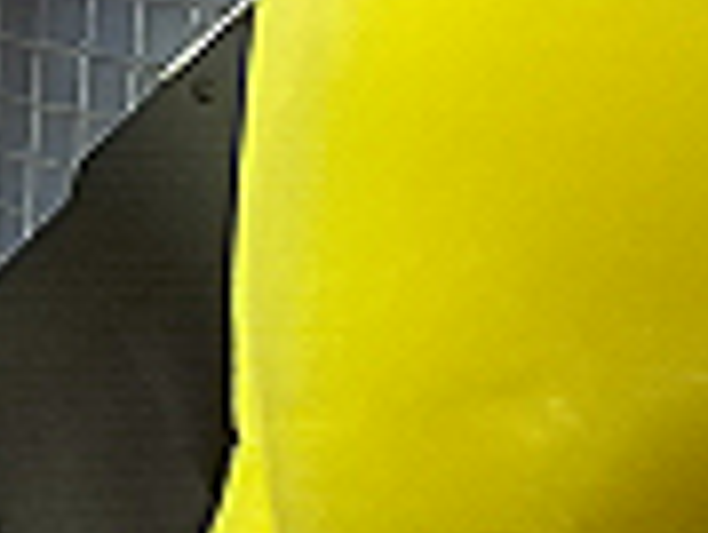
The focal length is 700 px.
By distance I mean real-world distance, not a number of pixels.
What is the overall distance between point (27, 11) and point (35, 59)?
0.041 m

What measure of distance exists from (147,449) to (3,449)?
10.8 centimetres

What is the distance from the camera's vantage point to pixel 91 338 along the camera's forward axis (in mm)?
316

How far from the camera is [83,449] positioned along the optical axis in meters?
0.325

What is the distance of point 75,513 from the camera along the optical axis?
332mm

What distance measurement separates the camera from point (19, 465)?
1.154ft

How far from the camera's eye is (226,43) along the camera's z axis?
236 millimetres

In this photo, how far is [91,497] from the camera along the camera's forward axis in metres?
0.326

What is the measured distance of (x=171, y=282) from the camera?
0.896 ft

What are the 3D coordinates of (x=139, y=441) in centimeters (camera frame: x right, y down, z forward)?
(-9.7, 7.9, 30.8)

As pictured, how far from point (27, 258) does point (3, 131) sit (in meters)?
0.332

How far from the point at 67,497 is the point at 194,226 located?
0.555 feet

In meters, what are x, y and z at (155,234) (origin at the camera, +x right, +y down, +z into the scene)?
(-0.079, -0.013, 0.268)

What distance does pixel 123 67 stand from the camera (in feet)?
1.808

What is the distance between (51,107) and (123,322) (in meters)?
0.365

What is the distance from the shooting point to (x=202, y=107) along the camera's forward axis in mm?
242

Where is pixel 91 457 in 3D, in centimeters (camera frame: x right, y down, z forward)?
(-12.4, 9.0, 32.2)
